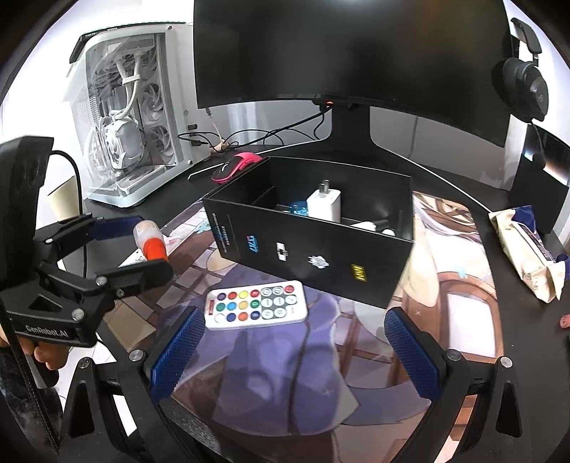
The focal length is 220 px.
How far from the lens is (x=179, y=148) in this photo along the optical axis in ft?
1.398

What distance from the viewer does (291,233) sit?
159 millimetres

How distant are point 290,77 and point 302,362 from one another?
395 mm

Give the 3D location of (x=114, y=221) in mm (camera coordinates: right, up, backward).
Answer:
(-163, 24, -146)

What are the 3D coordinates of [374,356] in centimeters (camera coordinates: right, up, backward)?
(5.7, -7.8, -13.7)

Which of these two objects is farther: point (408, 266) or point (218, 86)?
point (218, 86)

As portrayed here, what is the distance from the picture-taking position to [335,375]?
129mm

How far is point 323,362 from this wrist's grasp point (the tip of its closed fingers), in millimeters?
49

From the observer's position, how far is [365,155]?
17.82 inches

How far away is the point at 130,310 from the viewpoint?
0.564 feet

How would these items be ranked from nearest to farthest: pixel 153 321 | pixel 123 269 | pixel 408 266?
pixel 123 269 < pixel 153 321 < pixel 408 266

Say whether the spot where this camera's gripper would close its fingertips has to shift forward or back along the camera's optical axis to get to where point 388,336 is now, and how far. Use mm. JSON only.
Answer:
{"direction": "back", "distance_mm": 27}

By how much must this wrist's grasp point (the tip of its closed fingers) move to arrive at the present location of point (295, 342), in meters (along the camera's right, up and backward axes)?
(0.000, -0.034, -0.022)

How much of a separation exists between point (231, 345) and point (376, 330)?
0.112 meters

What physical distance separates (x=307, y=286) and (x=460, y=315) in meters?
0.147

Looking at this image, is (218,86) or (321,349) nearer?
(321,349)

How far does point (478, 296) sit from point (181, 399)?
279 millimetres

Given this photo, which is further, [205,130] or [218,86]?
[205,130]

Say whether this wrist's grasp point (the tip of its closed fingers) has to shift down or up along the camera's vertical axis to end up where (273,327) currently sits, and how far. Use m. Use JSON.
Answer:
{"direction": "down", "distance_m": 0.026}

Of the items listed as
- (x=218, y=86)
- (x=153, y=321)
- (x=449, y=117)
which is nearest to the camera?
(x=153, y=321)

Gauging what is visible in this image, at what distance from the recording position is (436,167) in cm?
43.2

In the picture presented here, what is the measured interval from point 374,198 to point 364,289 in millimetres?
116

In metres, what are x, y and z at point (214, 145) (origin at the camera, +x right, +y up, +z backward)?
(-0.216, 0.277, -0.515)

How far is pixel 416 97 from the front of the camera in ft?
0.753

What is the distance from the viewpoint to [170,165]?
45.3 cm

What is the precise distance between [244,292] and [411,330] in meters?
0.137

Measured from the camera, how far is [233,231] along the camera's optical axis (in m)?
0.188
